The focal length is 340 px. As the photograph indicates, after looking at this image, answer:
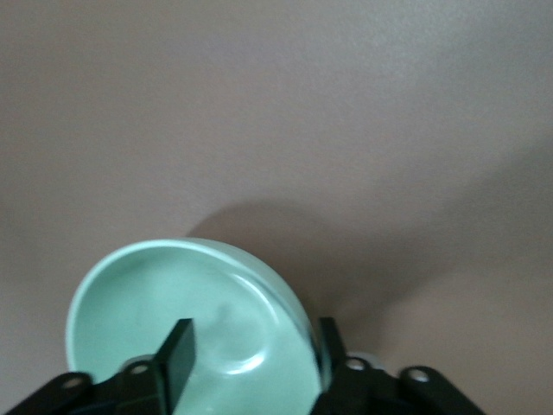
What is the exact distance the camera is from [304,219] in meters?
0.198

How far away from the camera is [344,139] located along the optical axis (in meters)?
0.186

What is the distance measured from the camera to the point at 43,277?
24.5 cm

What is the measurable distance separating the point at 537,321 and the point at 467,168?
92mm

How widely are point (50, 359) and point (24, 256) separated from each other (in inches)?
3.28

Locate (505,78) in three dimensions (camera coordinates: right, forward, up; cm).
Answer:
(11.3, 16.5, 6.5)

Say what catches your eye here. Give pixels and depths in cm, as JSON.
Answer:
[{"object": "green bowl", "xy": [174, 303], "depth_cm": 19.0}]

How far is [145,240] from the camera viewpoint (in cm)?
22.1

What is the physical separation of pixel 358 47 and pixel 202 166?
111 mm

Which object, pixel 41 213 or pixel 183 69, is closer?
pixel 183 69

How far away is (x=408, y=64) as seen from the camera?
0.567ft

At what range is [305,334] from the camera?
0.477 feet

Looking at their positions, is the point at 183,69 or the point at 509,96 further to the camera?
the point at 183,69

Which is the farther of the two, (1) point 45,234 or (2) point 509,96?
(1) point 45,234

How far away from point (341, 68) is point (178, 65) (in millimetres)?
96

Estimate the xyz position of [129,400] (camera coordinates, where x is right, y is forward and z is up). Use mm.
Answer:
(-41, 90, -52)

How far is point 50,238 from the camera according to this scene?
0.237m

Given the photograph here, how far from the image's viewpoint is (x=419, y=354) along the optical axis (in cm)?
19.6
